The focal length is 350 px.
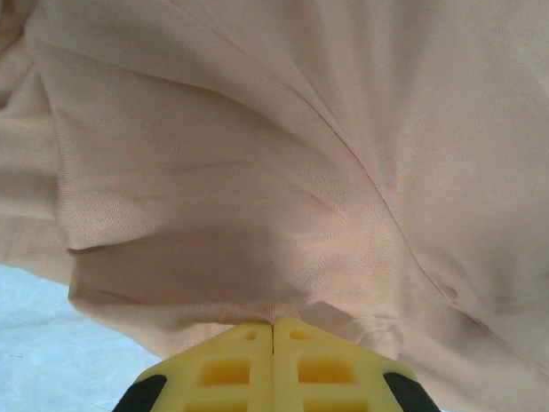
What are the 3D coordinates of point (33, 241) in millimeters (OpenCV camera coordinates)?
(-78, 11, 111)

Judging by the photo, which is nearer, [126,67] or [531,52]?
[126,67]

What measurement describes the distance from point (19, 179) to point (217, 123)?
59mm

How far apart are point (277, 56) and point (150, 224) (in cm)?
6.3

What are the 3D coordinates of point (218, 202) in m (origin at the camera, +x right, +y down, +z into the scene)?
(-0.018, -0.001, 0.113)

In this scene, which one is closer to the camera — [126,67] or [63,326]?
[126,67]

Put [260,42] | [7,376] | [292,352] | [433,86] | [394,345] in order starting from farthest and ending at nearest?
[394,345] → [7,376] → [433,86] → [260,42] → [292,352]

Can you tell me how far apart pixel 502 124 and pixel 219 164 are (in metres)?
0.105

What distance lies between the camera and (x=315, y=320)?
0.149m

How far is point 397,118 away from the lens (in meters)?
0.118

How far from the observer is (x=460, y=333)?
0.191 m

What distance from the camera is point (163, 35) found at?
0.087 m

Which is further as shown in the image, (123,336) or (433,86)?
(123,336)

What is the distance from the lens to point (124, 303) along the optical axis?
111 mm

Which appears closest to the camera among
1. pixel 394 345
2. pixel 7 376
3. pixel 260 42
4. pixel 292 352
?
pixel 292 352

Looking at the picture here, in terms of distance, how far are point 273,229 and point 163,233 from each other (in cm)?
3.7

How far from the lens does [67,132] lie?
9.1 centimetres

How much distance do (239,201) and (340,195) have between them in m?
0.036

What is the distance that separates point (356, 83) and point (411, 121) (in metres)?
0.025

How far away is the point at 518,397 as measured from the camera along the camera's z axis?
0.231 m

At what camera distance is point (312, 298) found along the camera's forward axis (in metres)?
0.141

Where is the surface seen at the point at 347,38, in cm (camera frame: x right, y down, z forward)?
(2.2, -5.0, 10.3)

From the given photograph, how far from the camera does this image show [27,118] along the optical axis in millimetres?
92
